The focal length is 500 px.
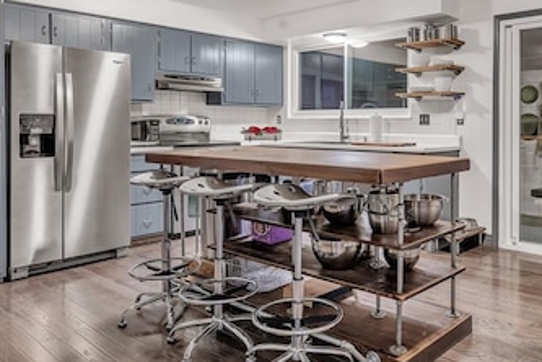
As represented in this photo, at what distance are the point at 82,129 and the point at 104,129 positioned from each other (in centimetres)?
18

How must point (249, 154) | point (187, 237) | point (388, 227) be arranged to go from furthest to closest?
point (187, 237) > point (249, 154) > point (388, 227)

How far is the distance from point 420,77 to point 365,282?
2990mm

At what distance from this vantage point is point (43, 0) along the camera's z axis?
4.48 metres

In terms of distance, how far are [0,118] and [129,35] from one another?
59.7 inches

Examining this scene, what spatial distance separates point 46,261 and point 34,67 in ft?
4.83

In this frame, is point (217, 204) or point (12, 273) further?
point (12, 273)

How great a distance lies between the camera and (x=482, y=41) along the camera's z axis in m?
4.27

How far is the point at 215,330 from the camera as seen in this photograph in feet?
9.38

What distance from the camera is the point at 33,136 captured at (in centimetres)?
411

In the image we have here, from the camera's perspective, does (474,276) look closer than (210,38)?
Yes

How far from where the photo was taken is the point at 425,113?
4826mm

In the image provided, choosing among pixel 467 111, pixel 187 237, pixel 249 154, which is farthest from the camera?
pixel 187 237

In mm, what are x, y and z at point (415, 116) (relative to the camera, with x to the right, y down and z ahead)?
(1508, -667, 4950)

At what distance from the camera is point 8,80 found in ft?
13.1

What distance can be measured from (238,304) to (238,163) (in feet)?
2.35

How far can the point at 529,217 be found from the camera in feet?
14.3

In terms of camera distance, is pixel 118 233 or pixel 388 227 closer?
pixel 388 227

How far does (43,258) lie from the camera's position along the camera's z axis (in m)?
4.18

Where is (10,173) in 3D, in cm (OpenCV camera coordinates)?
(-186, -8, 402)

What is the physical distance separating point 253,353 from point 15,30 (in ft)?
11.0

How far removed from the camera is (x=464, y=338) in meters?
2.61

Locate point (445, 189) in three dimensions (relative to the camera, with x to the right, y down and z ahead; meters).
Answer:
(1.60, 0.08, 4.40)
